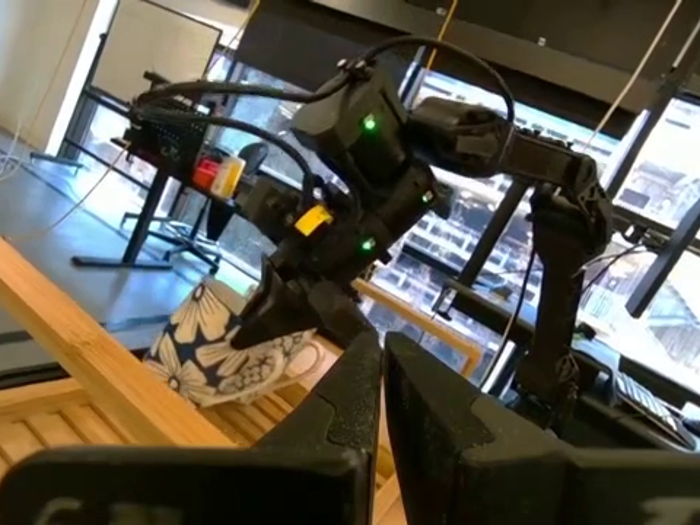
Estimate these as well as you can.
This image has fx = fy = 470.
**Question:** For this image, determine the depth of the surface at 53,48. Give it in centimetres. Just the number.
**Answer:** 364.7

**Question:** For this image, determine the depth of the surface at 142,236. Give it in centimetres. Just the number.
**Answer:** 295.8

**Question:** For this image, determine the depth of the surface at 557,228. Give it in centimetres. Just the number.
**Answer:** 55.4

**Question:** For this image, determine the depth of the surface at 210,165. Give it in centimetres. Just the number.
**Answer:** 230.7

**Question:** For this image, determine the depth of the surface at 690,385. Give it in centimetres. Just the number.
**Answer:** 298.6

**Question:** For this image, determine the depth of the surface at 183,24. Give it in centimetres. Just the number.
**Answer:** 353.6

